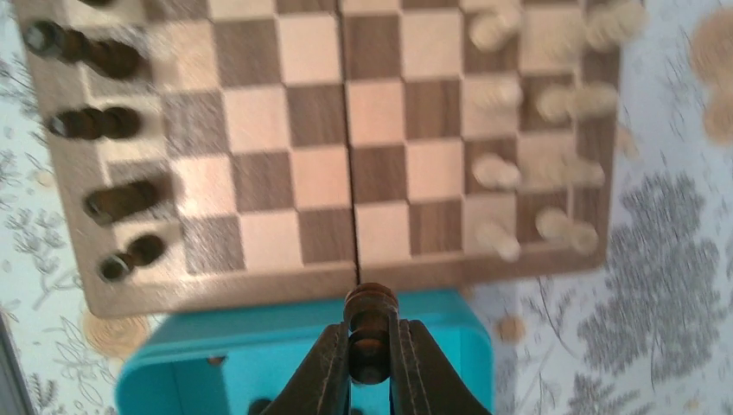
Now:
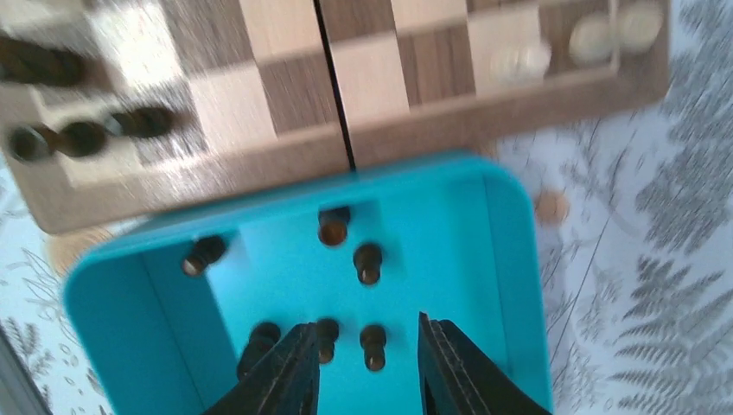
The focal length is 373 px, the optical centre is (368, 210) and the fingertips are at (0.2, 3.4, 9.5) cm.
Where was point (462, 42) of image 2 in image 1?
[456, 213]
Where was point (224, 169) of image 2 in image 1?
[255, 284]
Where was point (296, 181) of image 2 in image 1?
[312, 299]
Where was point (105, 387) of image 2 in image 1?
out of view
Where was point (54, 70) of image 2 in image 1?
[138, 205]
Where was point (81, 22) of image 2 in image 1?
[163, 163]
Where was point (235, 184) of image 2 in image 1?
[262, 297]
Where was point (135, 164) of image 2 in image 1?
[182, 272]
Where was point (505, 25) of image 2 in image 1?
[490, 206]
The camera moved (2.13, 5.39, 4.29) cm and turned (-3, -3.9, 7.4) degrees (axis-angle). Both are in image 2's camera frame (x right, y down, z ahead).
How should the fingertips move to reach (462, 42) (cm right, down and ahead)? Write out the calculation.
In image 1: (456, 213)
Lens distortion: small
Without the rotation = (456, 213) rotated by (3, 3.9, -7.4) degrees = (482, 180)
Parallax in y = 180 − 42 = 138 px
Pixels from centre = 180 − 210 = -30 px
Depth = (focal length × move down − pixels from centre × move ahead) ÷ parallax = (373 × 5.39 − (-30) × 4.29) ÷ 138 = (2010.47 − (-128.7)) ÷ 138 = 2139.17 ÷ 138 = 15.5 cm
Right of the camera = (x − centre x) × depth ÷ focal length = (462 − 368) × 15.5 ÷ 373 = 3.9 cm
Down from the camera = (y − centre y) × depth ÷ focal length = (42 − 210) × 15.5 ÷ 373 = -7.0 cm
From the fingertips = (right, down, depth) − fingertips = (3.9, -7.0, 15.5) − (0.2, 3.4, 9.5) = (3.7, -10.4, 6.0) cm
Between the fingers? no
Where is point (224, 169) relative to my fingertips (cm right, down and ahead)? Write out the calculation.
In image 1: (255, 284)
Lens distortion: small
Without the rotation = (255, 284) rotated by (3, 3.9, -7.4) degrees = (292, 275)
Parallax in y = 275 − 169 = 106 px
Pixels from centre = 275 − 210 = 65 px
Depth = (focal length × move down − pixels from centre × move ahead) ÷ parallax = (373 × 5.39 − 65 × 4.29) ÷ 106 = (2010.47 − 278.85) ÷ 106 = 1731.62 ÷ 106 = 16.3 cm
Right of the camera = (x − centre x) × depth ÷ focal length = (224 − 368) × 16.3 ÷ 373 = -6.3 cm
Down from the camera = (y − centre y) × depth ÷ focal length = (169 − 210) × 16.3 ÷ 373 = -1.8 cm
From the fingertips = (right, down, depth) − fingertips = (-6.3, -1.8, 16.3) − (0.2, 3.4, 9.5) = (-6.5, -5.2, 6.8) cm
Between the fingers? no
